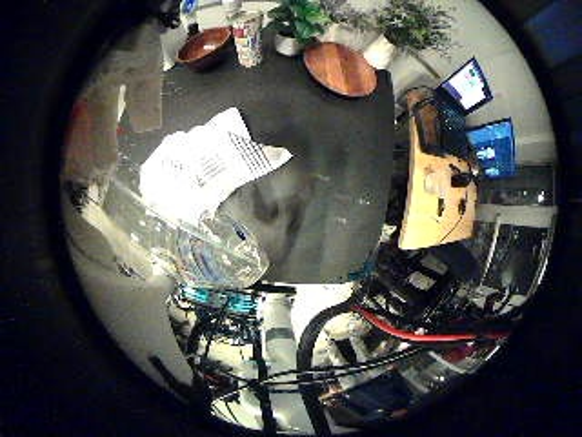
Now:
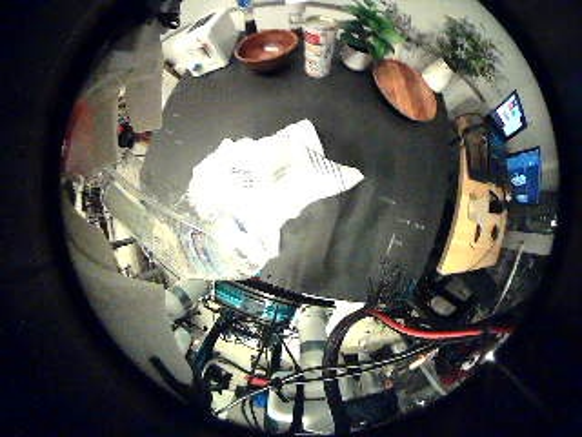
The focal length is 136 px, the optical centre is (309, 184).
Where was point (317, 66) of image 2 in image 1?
[247, 56]
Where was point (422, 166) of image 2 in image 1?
[362, 142]
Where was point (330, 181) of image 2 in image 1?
[254, 162]
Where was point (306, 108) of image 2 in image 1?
[240, 97]
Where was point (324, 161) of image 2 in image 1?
[246, 143]
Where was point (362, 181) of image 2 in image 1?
[290, 159]
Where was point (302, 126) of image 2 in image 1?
[228, 114]
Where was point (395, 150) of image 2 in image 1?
[329, 128]
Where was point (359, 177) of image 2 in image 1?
[286, 156]
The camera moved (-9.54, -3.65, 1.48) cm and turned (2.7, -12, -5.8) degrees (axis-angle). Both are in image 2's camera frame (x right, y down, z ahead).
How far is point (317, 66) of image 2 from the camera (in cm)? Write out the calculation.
Match in image 1: (247, 56)
Lens distortion: too large to triangulate
Depth ~ 30.3 cm
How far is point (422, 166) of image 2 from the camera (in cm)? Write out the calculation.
Match in image 1: (362, 142)
Lens distortion: too large to triangulate
Depth ~ 34.3 cm
